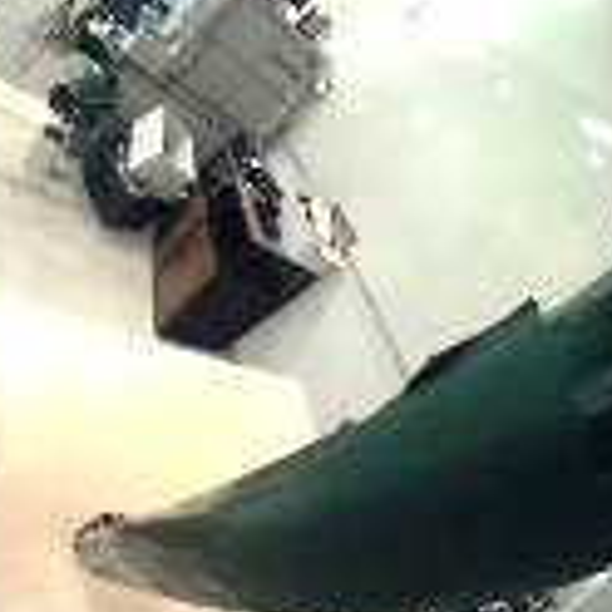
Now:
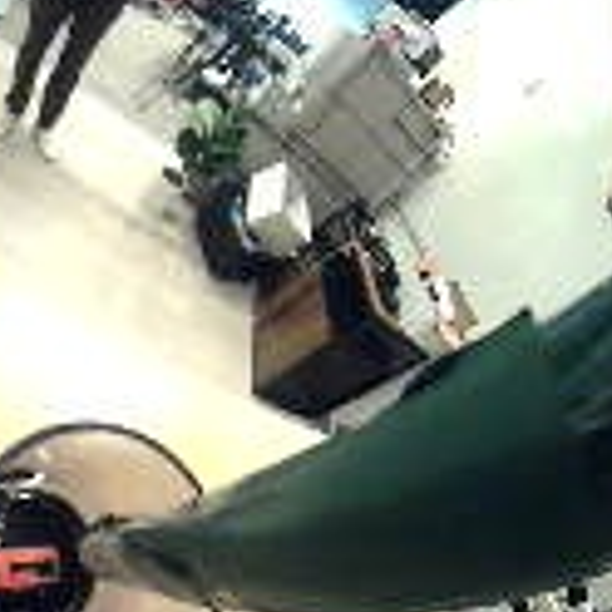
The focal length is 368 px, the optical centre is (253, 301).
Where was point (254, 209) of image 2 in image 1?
[136, 155]
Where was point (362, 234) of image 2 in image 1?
[243, 167]
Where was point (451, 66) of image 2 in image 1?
out of view
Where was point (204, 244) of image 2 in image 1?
[94, 197]
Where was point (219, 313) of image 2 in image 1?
[115, 263]
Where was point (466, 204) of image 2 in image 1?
[346, 129]
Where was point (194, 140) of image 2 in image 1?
[68, 96]
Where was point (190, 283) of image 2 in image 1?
[82, 238]
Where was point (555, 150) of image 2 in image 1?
[431, 70]
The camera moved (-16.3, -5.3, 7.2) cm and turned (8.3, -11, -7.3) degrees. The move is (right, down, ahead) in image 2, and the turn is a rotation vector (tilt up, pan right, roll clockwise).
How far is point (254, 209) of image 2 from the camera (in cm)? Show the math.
In image 1: (136, 155)
Lens distortion: too large to triangulate
Depth by eye ≈ 184.3 cm
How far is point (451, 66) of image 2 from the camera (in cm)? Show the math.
In image 1: out of view, so can't triangulate
Depth by eye ≈ 224.8 cm
